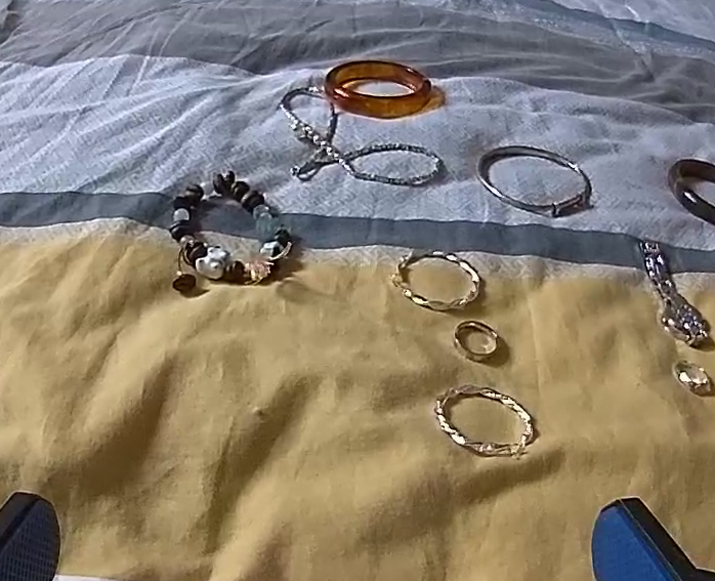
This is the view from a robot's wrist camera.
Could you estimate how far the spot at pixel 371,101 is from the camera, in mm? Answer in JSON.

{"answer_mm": 409}

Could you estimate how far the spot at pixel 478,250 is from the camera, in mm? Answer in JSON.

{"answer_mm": 316}

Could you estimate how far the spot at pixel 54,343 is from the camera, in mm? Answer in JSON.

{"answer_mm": 247}

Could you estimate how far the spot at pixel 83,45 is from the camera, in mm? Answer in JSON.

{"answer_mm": 465}

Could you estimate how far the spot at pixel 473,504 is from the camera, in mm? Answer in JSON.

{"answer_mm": 209}

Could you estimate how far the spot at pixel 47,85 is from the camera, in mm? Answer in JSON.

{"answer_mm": 412}

